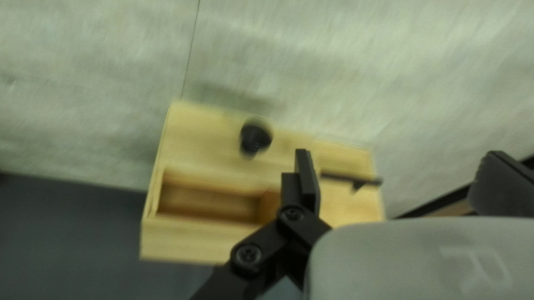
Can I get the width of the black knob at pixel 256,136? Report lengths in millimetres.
32 millimetres

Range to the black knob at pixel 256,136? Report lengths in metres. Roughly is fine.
0.27 metres

